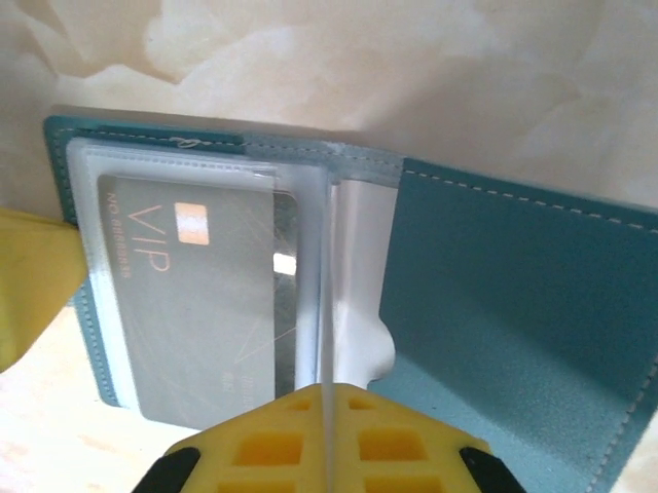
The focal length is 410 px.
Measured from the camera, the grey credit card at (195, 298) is 0.11 meters away.
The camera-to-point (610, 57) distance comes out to 0.08 meters.
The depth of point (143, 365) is 0.13 meters.
